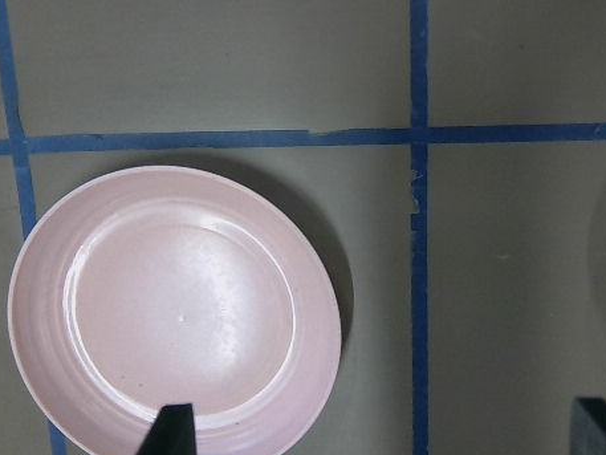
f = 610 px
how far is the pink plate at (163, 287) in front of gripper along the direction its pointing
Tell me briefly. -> 22.6 centimeters in the pointing direction.
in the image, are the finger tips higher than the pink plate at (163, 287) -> No.
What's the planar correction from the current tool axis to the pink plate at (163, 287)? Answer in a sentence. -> To center the pink plate at (163, 287) on the tool axis, the gripper moves 12.0 centimeters left and 2.8 centimeters down.
